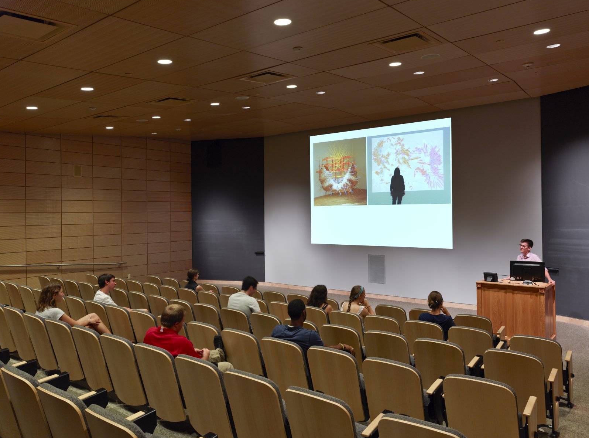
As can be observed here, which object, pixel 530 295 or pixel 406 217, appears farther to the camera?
pixel 406 217

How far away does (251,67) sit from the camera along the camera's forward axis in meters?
6.23

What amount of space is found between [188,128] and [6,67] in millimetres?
5470

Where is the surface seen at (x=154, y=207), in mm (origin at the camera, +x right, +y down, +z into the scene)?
(-3803, -303, 12789)

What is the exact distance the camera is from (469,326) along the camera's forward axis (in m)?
4.92

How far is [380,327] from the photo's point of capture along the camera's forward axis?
5.00 m

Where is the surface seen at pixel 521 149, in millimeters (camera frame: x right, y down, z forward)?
(4201, -1291, 8516)

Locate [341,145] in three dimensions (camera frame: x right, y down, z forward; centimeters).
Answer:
(109, -174, 1091)

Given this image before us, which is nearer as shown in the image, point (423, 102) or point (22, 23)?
point (22, 23)

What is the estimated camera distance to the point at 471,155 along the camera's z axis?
917cm

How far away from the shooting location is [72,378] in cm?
418

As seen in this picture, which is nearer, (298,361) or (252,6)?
(298,361)

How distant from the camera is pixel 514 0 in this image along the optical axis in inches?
165

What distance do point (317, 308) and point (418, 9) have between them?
10.7 feet

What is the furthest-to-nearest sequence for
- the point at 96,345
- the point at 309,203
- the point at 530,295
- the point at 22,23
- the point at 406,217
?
the point at 309,203, the point at 406,217, the point at 530,295, the point at 22,23, the point at 96,345

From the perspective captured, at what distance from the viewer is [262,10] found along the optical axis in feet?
14.1

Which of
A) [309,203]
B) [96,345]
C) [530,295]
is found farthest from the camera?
[309,203]

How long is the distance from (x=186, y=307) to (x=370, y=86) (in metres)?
4.34

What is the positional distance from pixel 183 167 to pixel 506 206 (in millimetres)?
8637

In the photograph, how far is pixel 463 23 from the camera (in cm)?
474

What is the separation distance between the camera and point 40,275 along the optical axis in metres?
11.0

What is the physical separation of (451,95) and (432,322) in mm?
4760

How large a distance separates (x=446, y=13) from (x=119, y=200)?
9.88 meters
